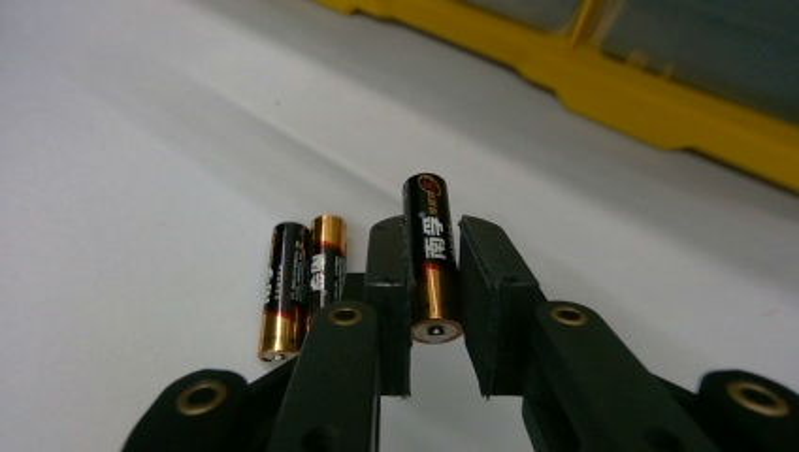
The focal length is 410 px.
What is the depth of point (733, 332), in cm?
14.0
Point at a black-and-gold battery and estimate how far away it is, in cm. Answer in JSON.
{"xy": [328, 226], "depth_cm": 15.6}
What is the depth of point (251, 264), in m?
0.157
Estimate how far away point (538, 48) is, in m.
0.194
